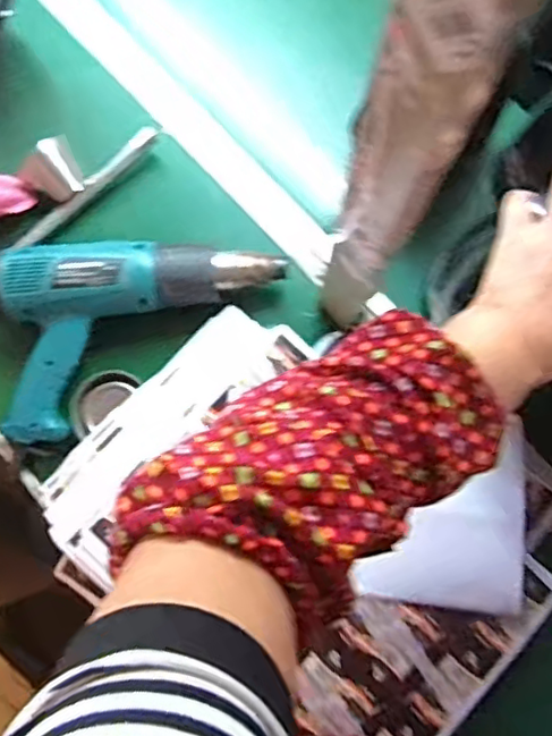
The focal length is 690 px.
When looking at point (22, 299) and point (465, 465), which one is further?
point (22, 299)

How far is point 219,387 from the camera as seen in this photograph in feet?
2.03

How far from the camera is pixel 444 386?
37.8 cm

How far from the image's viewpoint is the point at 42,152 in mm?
662

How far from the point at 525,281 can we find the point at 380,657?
352 millimetres

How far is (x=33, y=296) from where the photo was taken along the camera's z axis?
606 mm

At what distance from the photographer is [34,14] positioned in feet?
2.35

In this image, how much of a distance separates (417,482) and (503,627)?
0.31m

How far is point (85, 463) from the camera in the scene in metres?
0.64

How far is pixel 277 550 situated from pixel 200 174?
48.6 cm

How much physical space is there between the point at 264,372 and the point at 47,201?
0.975ft

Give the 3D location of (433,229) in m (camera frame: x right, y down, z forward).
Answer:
(0.158, -0.141, 0.703)

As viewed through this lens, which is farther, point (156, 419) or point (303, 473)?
point (156, 419)

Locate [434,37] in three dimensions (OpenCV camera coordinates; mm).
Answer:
(55, -114, 235)

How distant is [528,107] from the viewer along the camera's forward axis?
62.6cm

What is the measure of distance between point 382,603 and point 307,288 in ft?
0.95

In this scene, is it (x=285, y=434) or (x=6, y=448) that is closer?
(x=285, y=434)

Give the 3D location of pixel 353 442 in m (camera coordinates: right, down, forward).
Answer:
(0.038, 0.037, 0.359)

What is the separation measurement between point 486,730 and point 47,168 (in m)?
0.66

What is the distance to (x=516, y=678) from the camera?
66.6 cm

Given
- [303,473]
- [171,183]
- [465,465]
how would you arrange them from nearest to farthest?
[303,473]
[465,465]
[171,183]

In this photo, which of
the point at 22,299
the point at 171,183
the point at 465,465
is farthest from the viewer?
the point at 171,183

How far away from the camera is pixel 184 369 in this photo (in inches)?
24.88
